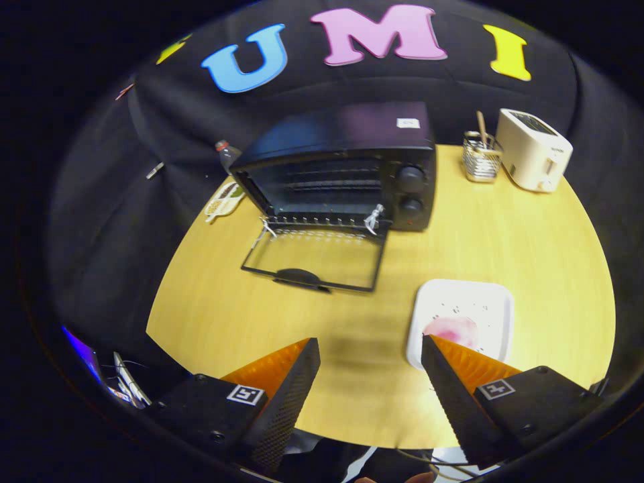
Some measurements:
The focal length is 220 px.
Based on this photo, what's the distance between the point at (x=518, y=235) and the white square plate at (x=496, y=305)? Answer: I'd say 187mm.
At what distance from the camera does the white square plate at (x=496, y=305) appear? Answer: Depth: 233mm.
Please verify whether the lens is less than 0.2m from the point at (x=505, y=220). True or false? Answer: false
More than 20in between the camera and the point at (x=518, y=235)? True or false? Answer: false
